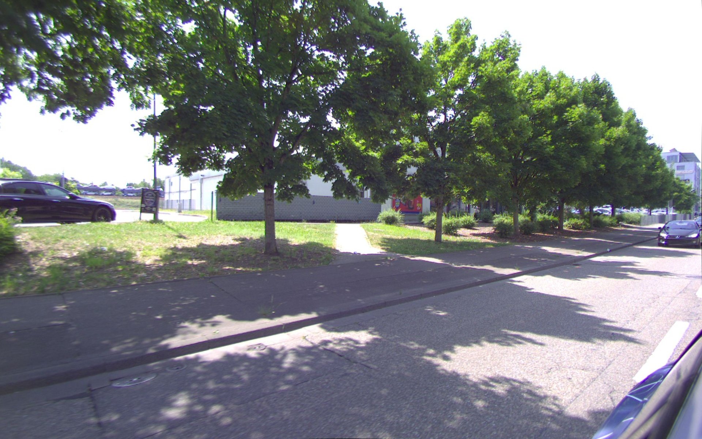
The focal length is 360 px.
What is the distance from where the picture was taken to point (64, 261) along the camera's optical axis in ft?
26.0

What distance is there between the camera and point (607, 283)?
840 centimetres

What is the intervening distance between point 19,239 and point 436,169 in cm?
1146

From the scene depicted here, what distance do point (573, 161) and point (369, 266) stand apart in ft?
45.1

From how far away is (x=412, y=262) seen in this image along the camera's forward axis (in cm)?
1004

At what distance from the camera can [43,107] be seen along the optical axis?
8.64m

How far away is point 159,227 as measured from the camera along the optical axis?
1262 centimetres

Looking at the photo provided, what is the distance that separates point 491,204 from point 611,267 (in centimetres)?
2451

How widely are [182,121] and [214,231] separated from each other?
651cm

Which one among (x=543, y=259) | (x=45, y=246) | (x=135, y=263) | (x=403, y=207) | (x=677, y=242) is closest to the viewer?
(x=135, y=263)

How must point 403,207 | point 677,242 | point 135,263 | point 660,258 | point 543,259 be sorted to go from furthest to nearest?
point 403,207
point 677,242
point 660,258
point 543,259
point 135,263

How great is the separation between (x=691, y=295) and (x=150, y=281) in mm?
10366

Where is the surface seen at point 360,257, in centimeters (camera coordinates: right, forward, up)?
(41, 1080, -120)

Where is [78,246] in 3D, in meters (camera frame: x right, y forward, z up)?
(-6.73, 9.11, -0.75)

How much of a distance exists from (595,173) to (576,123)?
8663 mm

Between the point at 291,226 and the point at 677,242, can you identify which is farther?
the point at 677,242

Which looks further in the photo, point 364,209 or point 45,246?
point 364,209

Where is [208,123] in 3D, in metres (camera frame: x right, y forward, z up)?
(-2.56, 6.76, 1.65)

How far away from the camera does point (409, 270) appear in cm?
899

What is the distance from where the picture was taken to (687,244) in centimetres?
1907

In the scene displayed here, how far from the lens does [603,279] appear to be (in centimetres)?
897

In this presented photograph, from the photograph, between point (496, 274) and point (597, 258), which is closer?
point (496, 274)

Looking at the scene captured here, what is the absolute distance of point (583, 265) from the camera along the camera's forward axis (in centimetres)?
1161
